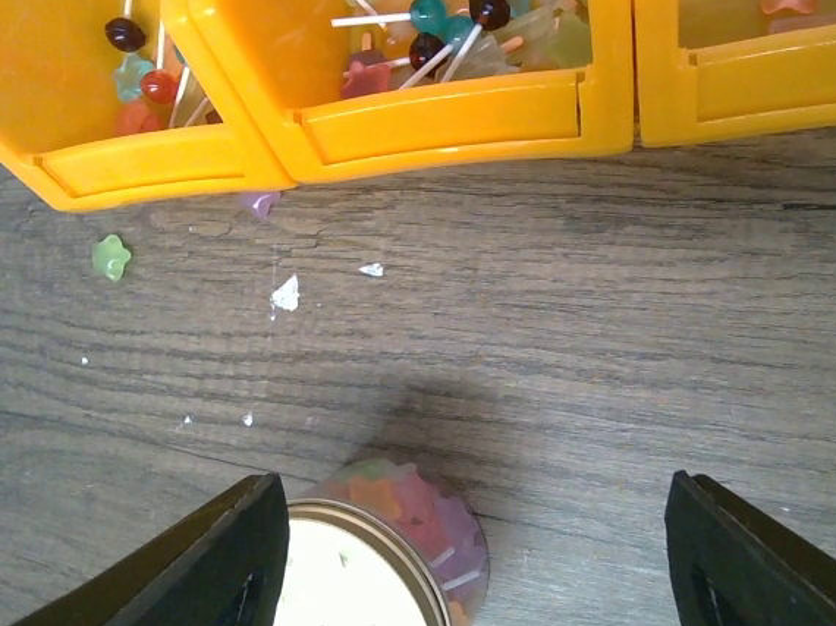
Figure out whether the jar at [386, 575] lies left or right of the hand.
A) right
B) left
B
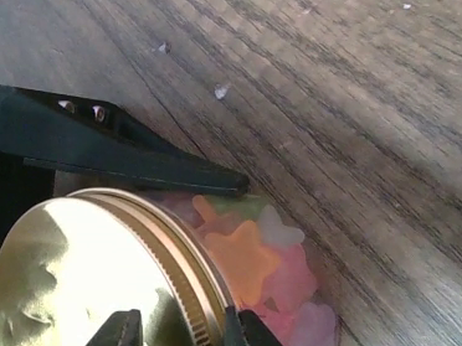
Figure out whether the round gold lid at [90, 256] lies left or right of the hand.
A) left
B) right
A
